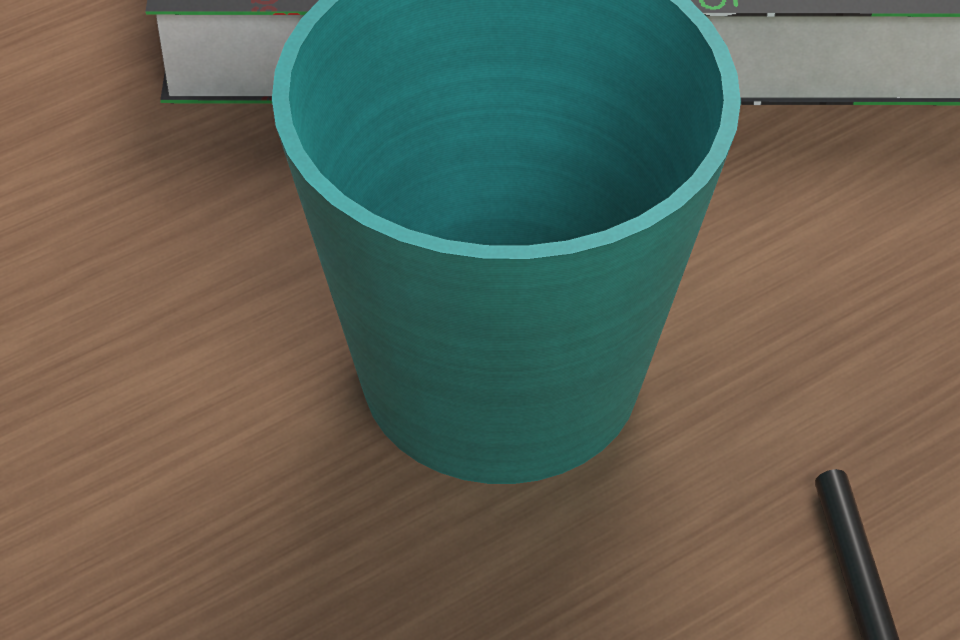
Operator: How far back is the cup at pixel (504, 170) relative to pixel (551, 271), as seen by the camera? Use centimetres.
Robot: Roughly 8.2 cm.
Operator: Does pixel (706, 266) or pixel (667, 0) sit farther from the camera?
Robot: That would be pixel (706, 266).
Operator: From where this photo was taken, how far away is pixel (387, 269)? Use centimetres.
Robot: Approximately 33.3 cm.
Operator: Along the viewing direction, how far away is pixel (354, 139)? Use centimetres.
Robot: About 38.1 cm.
